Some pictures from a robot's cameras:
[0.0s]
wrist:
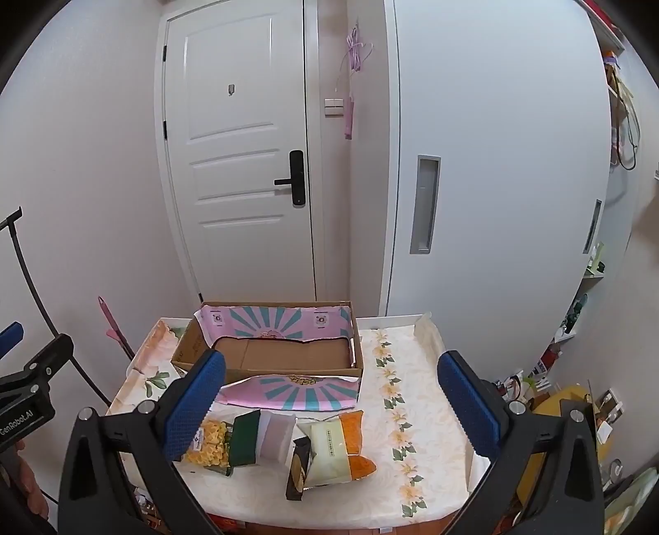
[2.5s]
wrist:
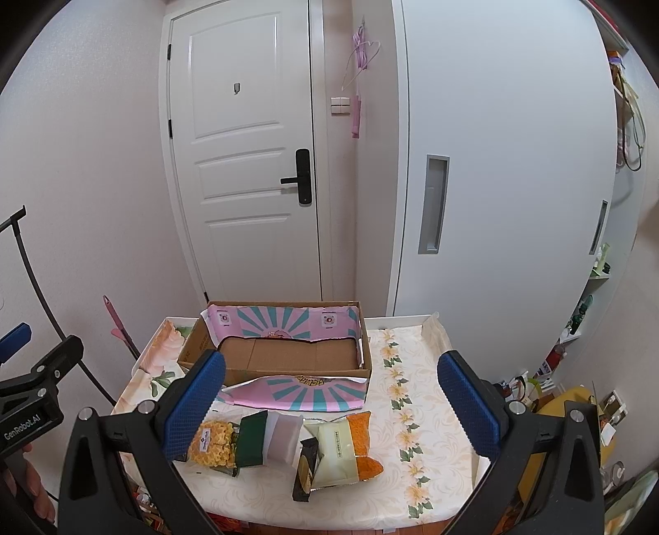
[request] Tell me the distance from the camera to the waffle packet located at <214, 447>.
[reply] The camera is 28.5 cm from the waffle packet located at <214, 447>.
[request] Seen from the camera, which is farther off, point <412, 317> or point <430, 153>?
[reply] Point <412, 317>, by depth.
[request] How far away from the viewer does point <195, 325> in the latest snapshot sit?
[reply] About 42.6 cm from the camera.
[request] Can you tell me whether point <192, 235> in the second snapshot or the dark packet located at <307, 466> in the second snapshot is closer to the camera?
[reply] The dark packet located at <307, 466> in the second snapshot is closer to the camera.
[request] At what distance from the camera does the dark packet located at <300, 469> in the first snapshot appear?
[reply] About 27.1 cm.
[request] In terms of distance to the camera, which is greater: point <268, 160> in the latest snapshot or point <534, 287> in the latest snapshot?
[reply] Looks like point <268, 160> in the latest snapshot.
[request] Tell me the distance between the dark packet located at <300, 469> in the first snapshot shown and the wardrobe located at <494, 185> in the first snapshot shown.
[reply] It comes to 61.2 cm.
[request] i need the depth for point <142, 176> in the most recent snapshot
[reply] The depth is 87.7 cm.
